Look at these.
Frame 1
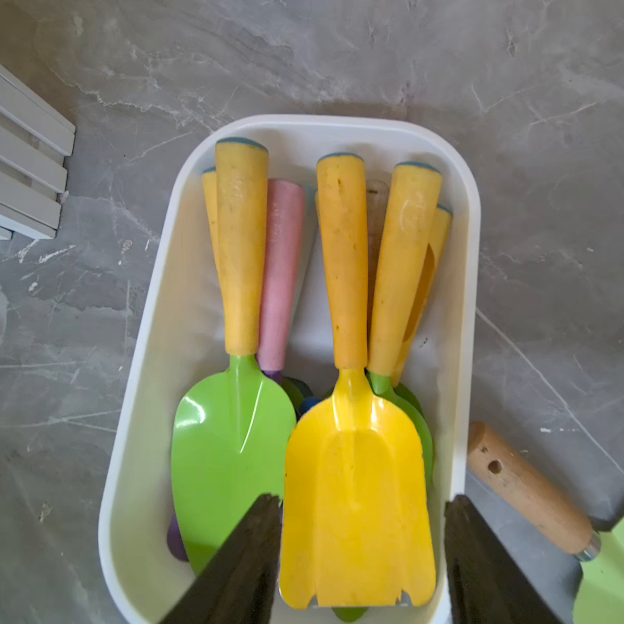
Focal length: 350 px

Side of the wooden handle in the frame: right.
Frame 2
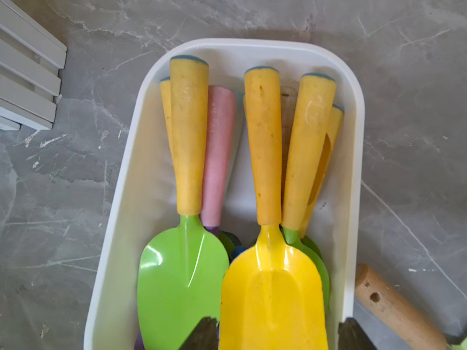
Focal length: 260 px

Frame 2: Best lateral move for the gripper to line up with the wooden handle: right.
